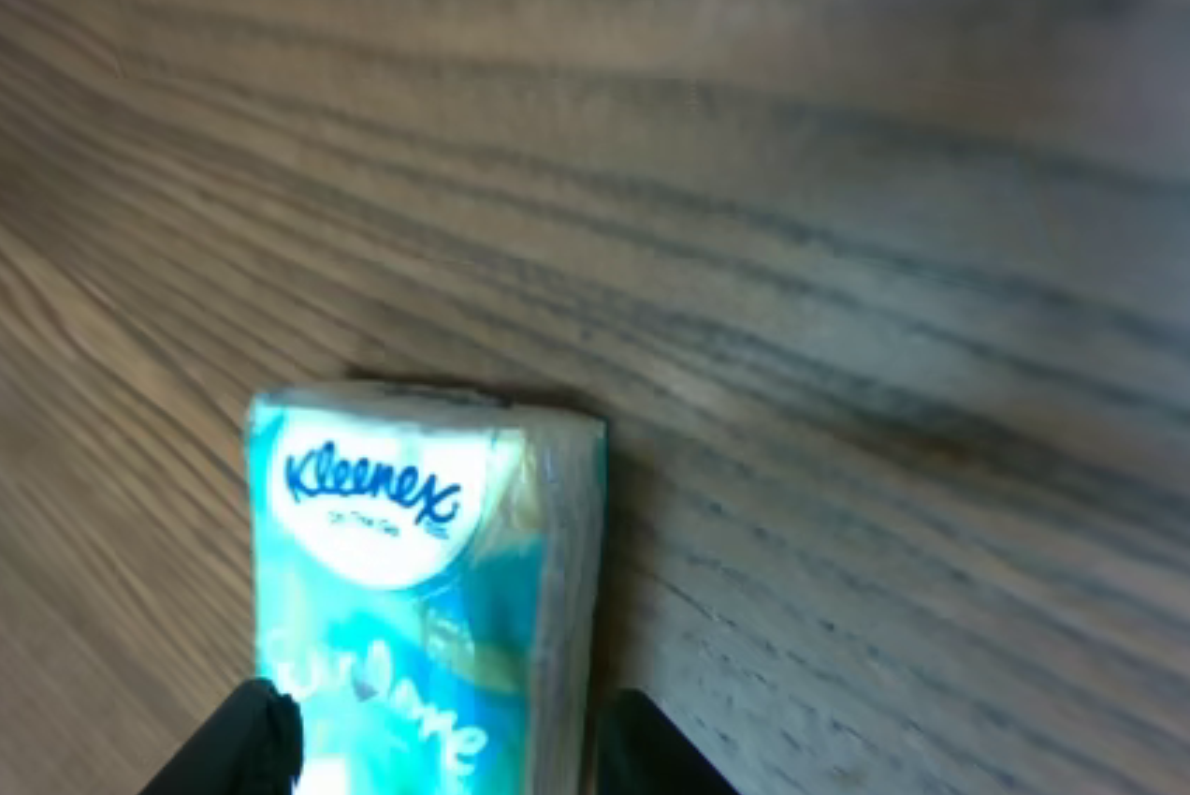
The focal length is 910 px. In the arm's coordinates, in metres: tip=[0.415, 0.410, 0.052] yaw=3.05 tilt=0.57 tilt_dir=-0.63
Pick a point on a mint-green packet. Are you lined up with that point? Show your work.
Mint-green packet: pixel (428, 490)
Where the gripper would land: (638, 579)
Gap right in the picture ≈ -0.021 m
Gap up in the picture ≈ 0.018 m
Picture right, in the arm's axes = (cos(yaw), sin(yaw)) = (cos(3.05), sin(3.05)) = (-0.996, 0.091)
Picture up, in the arm's axes = (-sin(yaw), cos(yaw)) = (-0.091, -0.996)
Move = gap right · picture right + gap up · picture up = -0.021 · (-0.996, 0.091) + 0.018 · (-0.091, -0.996) = (0.019, -0.020) m
Goal = tip + move = (0.415, 0.410) + (0.019, -0.020) = (0.434, 0.390) m
Length of the move = √(0.019² + (-0.020)²) = 0.028 m
Lined up (within 0.02 m)? 0.028 ≥ 0.02, so no
